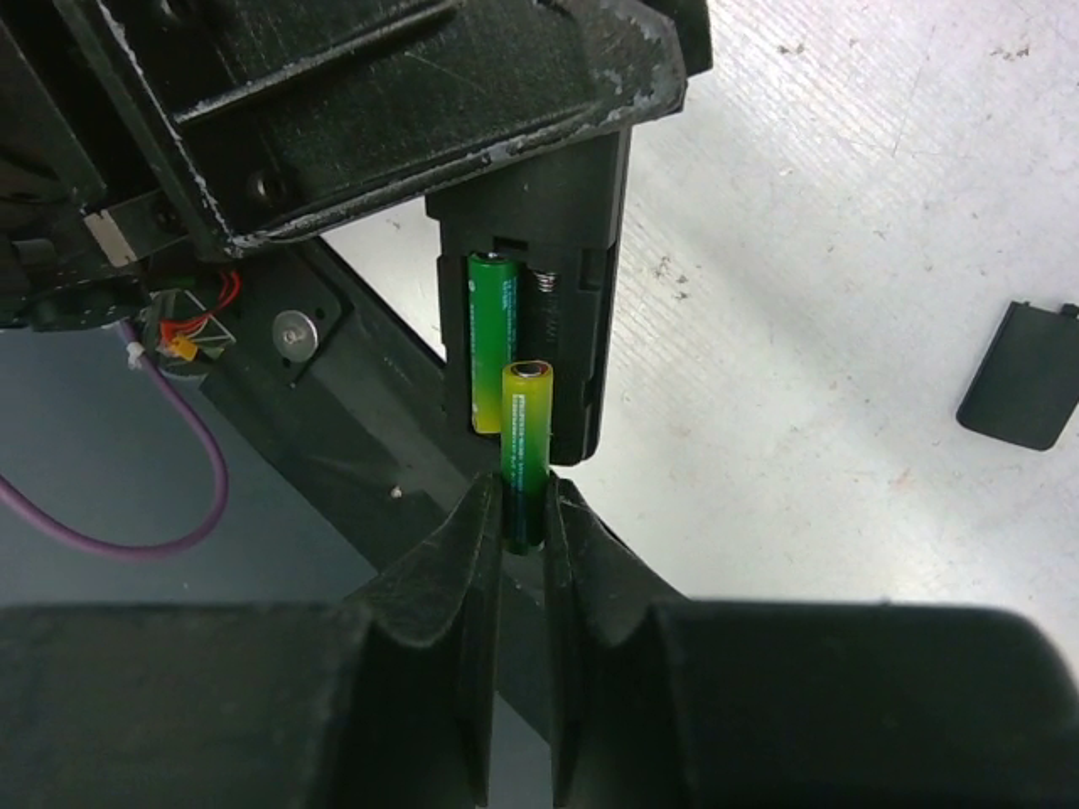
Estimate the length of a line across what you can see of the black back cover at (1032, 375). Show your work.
Physical span: about 5.9 cm
Opposite edges: (1002, 440), (1066, 304)
Span in pixels = sqrt((1066 - 1002)^2 + (440 - 304)^2) = 150 px
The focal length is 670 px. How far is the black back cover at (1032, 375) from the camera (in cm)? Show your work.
Distance from the camera = focal length * physical span / span in pixels = 670 * 5.9 / 150 = 26.4 cm
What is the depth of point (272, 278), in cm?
37.1
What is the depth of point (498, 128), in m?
0.105
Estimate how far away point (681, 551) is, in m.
0.350
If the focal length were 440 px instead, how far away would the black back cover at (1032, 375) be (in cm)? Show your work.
Distance from the camera = focal length * physical span / span in pixels = 440 * 5.9 / 150 = 17.3 cm
